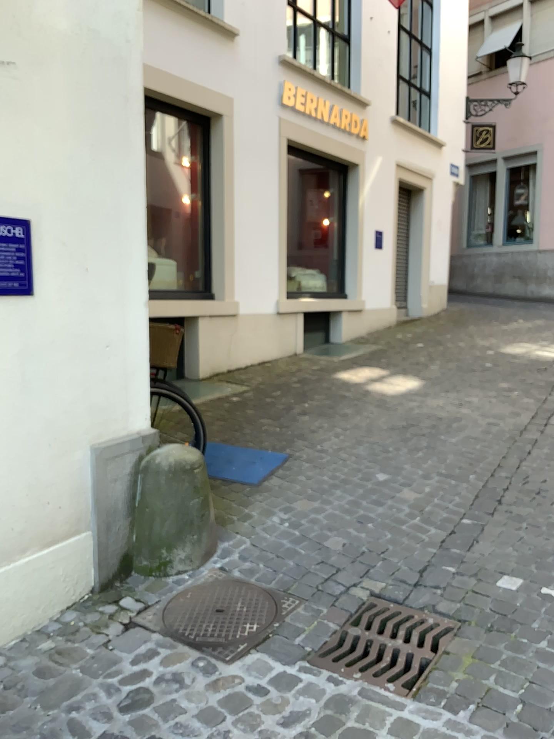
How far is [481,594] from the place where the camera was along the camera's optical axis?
8.48ft

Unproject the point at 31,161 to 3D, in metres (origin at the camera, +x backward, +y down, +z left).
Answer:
(-2.30, -0.76, 0.91)

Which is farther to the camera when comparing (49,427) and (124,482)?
(124,482)

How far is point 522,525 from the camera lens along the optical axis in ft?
10.4

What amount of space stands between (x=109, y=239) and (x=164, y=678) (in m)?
1.74

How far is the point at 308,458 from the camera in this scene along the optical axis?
417 cm

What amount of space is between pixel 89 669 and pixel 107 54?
2.38m

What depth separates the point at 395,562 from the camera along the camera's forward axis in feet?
9.43

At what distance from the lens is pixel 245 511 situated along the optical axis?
3.44m

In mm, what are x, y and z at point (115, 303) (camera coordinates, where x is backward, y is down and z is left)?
(-2725, -282, 715)

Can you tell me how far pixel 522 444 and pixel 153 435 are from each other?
275 cm

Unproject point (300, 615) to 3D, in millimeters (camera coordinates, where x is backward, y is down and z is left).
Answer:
(-2510, 1002, -89)

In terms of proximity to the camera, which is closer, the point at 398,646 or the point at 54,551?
the point at 398,646

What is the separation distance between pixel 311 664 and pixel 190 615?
1.88 ft

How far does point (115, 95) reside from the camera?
2.60 metres

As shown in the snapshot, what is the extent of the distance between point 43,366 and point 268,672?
1397 mm

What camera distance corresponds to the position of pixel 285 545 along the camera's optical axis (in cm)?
307

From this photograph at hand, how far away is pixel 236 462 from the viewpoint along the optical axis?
4062 mm

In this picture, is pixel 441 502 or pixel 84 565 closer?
pixel 84 565

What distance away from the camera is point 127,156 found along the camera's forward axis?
2650 millimetres

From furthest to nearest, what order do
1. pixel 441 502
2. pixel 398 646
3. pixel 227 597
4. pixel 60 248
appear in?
pixel 441 502 → pixel 227 597 → pixel 60 248 → pixel 398 646

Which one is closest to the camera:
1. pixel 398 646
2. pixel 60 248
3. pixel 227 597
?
pixel 398 646

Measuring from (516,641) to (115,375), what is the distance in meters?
1.92
